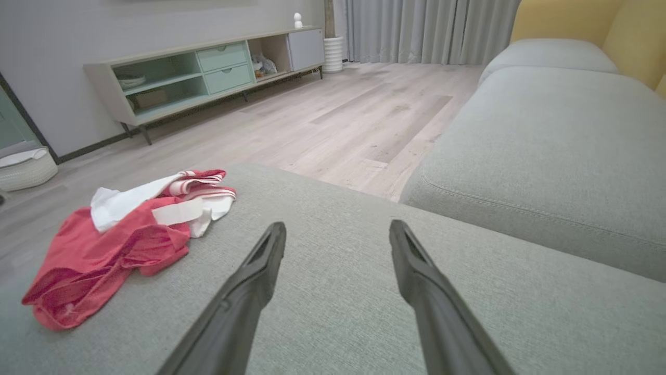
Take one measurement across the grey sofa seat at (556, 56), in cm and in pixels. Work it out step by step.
True size ≈ 60.1 cm
Edge pixels: (490, 62), (604, 53)
Size in pixels = √((604 − 490)² + (62 − 53)²) = 114 px
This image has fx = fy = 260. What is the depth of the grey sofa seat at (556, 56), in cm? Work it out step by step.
Distance = focal length × true size / size in pixels = 260 × 60.1 / 114 = 137.1 cm
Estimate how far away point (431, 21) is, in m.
2.819
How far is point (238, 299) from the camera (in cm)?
6.9
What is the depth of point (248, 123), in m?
1.819
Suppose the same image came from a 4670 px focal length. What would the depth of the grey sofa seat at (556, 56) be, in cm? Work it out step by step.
Distance = focal length × true size / size in pixels = 4670 × 60.1 / 114 = 2462.0 cm
